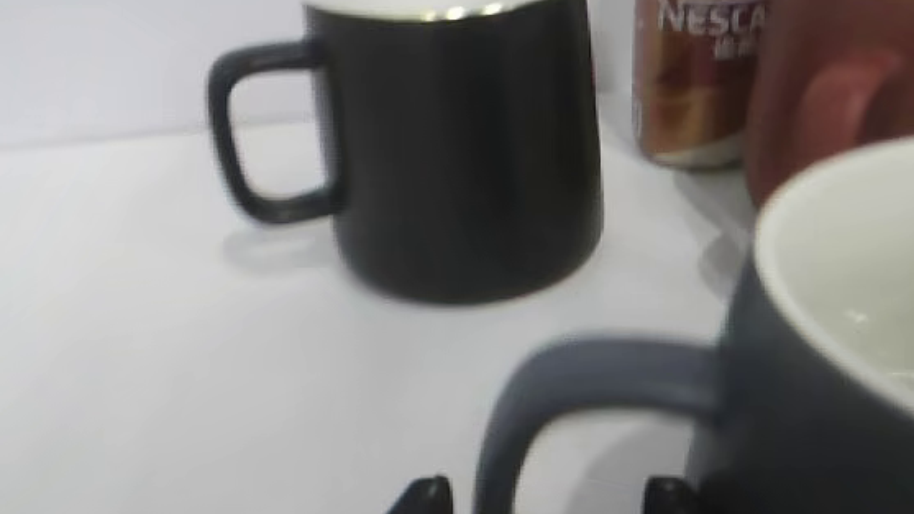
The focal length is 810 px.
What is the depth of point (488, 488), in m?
0.124
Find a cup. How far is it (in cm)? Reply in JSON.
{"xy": [447, 59], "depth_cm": 20.4}
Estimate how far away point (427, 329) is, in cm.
23.4
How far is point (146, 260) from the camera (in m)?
0.277
